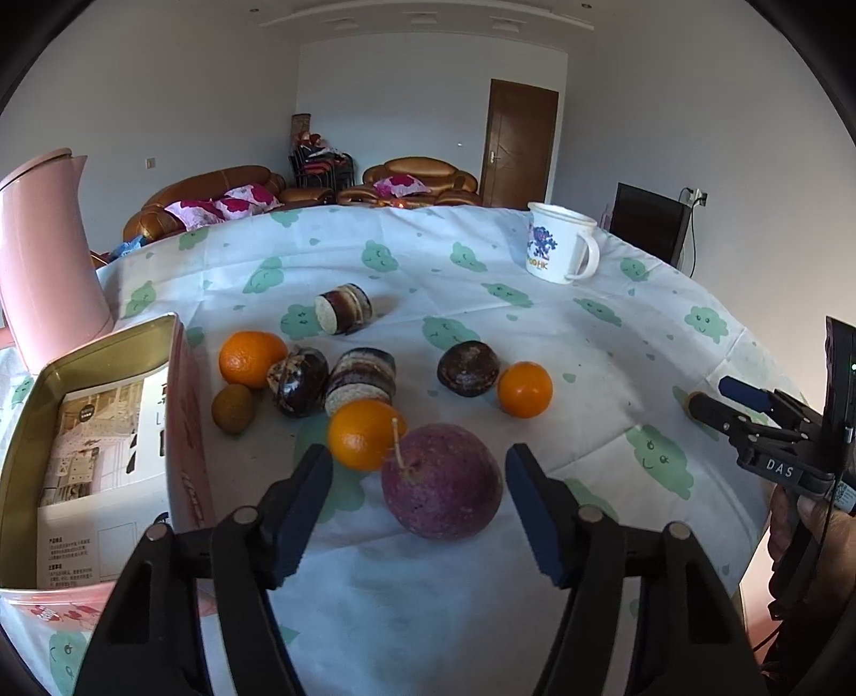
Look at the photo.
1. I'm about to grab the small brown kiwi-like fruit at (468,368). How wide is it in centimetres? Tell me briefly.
About 3.8 centimeters across.
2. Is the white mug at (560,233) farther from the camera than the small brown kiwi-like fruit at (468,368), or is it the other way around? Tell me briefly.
I think the white mug.
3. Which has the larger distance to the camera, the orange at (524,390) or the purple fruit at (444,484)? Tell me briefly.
The orange lies farther out.
